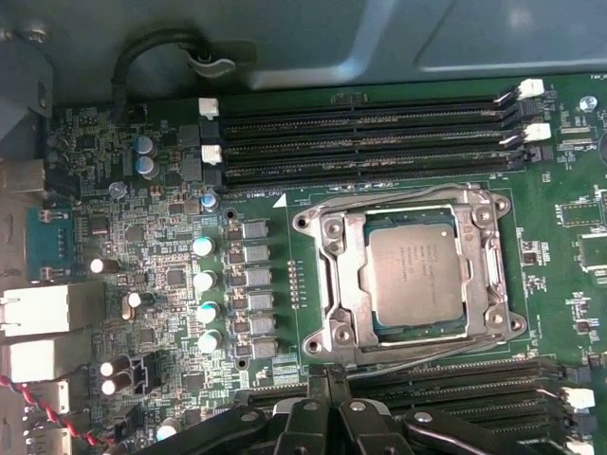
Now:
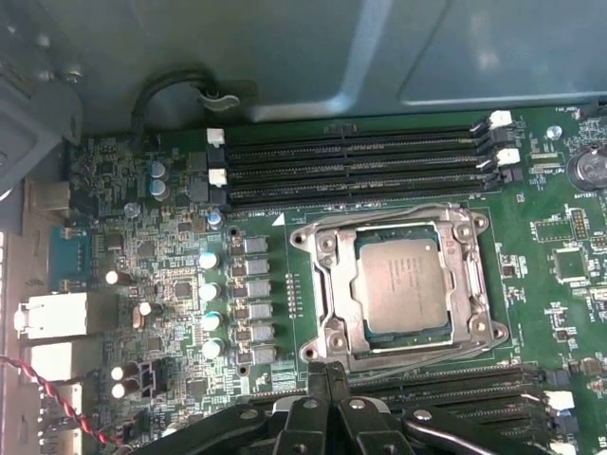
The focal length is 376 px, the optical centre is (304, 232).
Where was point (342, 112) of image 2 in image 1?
[352, 79]
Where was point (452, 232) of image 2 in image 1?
[471, 216]
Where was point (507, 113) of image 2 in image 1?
[539, 81]
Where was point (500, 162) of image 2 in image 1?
[527, 138]
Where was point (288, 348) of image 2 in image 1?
[291, 340]
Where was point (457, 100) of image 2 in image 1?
[482, 65]
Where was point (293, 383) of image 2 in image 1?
[296, 377]
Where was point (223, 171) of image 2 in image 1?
[217, 147]
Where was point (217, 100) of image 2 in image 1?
[210, 64]
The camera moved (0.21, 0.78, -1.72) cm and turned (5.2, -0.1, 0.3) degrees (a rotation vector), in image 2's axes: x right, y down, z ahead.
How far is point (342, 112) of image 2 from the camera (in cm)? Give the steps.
Match in image 1: (352, 79)
Lens distortion: small
Corrected for the turn = (352, 79) rotated by (-5.2, 0.1, -0.3) degrees = (350, 117)
Parallax in x = 350 - 342 = 8 px, too small to triangulate
Depth by eye ≈ 20.0 cm
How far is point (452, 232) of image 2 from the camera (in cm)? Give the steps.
Match in image 1: (471, 216)
Lens distortion: small
Corrected for the turn = (471, 216) rotated by (-5.2, 0.1, -0.3) degrees = (472, 249)
Parallax in x = 472 - 452 = 20 px
Pixels from centre = 472 - 304 = 168 px
Depth = (focal length * move right - pixels from centre * move ahead) / parallax = (376 * 0.21 - 168 * (-1.72)) / 20 = (78.96 - (-288.96)) / 20 = 367.92 / 20 = 18.4 cm
